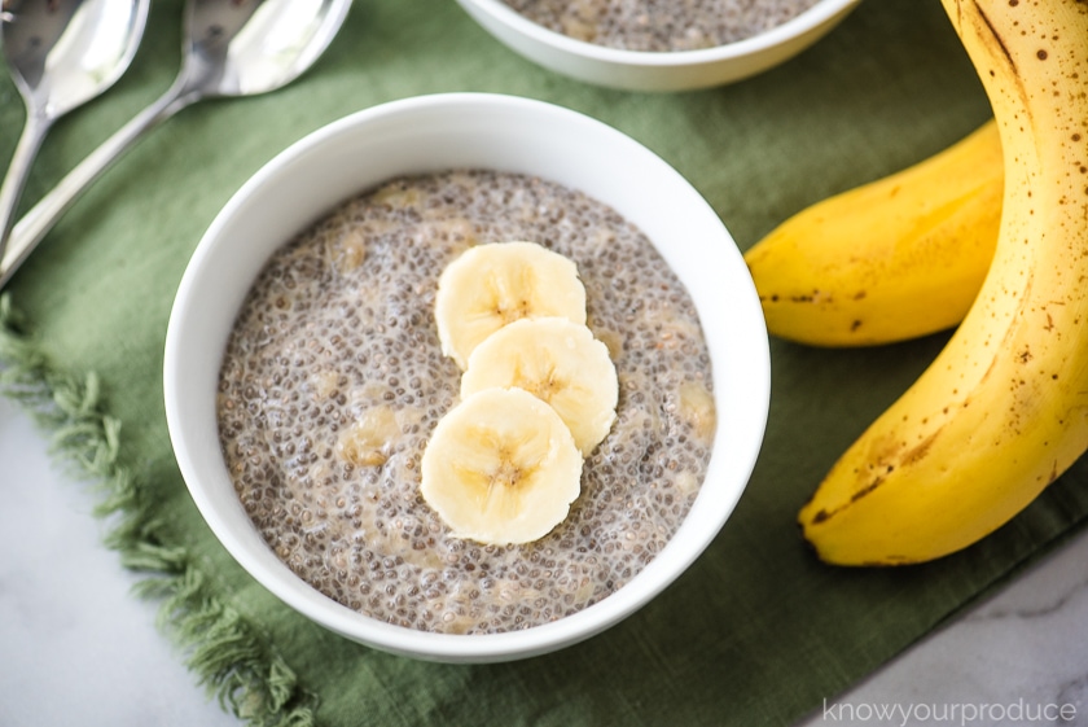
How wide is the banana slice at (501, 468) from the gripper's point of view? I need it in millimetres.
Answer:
About 32 mm across.
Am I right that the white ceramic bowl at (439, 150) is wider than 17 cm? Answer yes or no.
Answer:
no
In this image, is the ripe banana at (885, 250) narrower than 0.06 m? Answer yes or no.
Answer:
yes
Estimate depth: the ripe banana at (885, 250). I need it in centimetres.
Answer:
About 36.4 cm.
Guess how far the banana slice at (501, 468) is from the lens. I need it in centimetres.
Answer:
Approximately 33.3 cm.
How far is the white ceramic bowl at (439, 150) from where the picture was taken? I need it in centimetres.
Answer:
Close to 35.8 cm.
